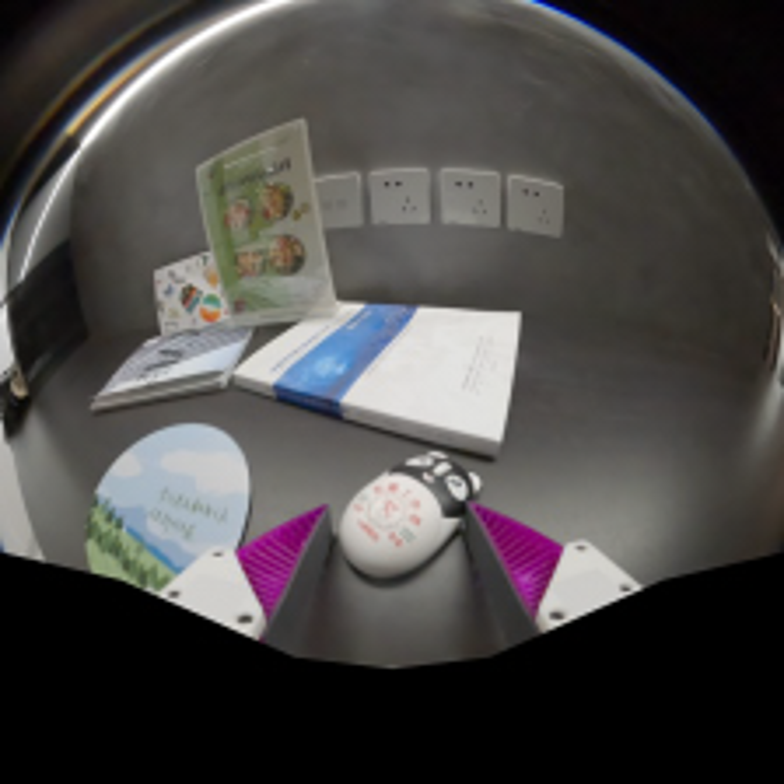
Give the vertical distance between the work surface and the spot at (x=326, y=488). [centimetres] Its height is 0.0 centimetres.
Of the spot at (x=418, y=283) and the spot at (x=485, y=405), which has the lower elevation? The spot at (x=485, y=405) is lower.
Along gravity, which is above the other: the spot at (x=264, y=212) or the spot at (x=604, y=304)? It's the spot at (x=264, y=212).
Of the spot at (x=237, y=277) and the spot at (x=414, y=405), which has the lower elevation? It's the spot at (x=414, y=405).
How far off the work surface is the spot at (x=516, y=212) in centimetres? Its height is 17.5 centimetres.
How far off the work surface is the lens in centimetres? It's 19.2 centimetres up.
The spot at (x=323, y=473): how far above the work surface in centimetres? It's 0.0 centimetres up.
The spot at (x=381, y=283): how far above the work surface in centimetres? It's 5.2 centimetres up.
